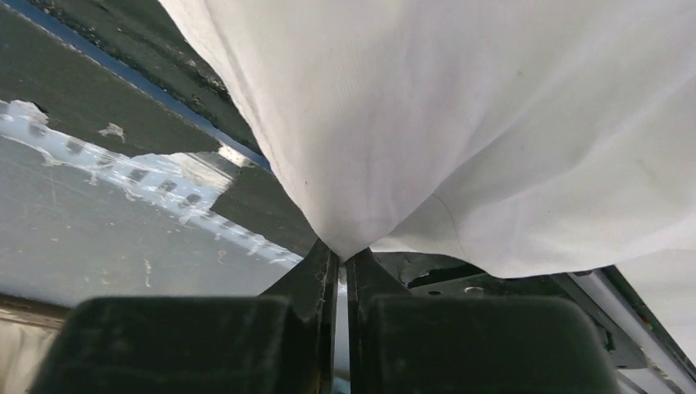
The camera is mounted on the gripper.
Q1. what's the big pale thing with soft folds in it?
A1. it's a piece of white fabric.

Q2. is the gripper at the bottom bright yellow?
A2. no, the gripper is black.

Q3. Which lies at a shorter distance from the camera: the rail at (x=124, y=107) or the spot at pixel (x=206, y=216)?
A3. rail at (x=124, y=107)

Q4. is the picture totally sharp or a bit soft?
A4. a bit soft

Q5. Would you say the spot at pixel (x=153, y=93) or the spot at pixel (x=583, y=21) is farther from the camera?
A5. spot at pixel (x=153, y=93)

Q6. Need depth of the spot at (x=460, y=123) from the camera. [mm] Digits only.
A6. 100

